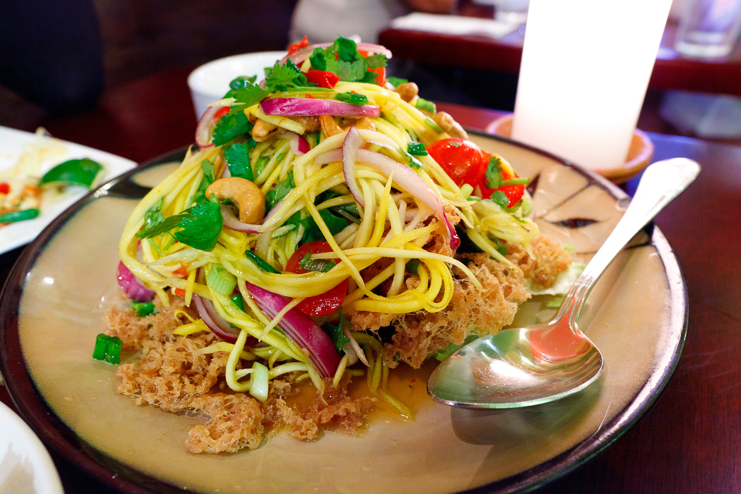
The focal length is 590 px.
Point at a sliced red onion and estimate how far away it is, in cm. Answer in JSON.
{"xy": [315, 108], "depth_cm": 25.4}
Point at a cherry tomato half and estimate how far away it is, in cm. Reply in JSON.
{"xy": [322, 298], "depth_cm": 24.4}
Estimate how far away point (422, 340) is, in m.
0.243
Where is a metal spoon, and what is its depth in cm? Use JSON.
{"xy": [558, 338], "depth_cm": 24.5}
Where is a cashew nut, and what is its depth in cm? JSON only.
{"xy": [241, 197], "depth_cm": 24.8}
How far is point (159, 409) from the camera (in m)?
0.227
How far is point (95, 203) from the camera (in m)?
0.316
